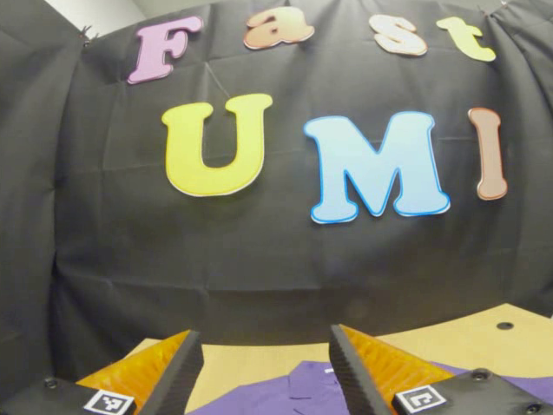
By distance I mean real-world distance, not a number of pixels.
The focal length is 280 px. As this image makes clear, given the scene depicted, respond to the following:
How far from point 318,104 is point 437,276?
2.363 ft

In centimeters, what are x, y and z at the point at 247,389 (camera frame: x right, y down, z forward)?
(-5.8, 46.4, 49.7)

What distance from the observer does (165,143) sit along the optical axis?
86.0 cm

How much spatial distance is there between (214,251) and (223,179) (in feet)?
0.814

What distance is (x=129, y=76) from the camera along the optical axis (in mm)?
927

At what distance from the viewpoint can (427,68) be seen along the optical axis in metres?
0.793

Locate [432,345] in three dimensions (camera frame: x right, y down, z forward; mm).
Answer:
(438, 433, 590)

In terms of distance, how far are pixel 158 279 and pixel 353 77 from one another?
1001mm

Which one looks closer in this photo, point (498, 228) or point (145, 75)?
point (498, 228)

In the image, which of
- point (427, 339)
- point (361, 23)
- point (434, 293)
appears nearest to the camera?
point (427, 339)

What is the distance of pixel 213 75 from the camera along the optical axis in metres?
0.892

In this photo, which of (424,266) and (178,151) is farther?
(178,151)

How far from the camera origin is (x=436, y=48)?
795mm

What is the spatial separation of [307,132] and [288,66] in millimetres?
313

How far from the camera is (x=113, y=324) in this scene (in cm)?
81.9

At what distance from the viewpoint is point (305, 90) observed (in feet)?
2.755

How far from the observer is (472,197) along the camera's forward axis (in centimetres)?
73.1

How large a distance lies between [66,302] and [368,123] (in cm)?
136.6

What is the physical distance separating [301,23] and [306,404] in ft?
4.565

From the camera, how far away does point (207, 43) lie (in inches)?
36.26

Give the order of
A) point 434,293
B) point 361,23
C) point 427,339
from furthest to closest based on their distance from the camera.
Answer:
point 361,23 > point 434,293 > point 427,339

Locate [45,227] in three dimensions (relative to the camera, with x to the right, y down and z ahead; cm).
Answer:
(-93.9, 9.7, 84.3)

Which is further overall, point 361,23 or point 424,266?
point 361,23
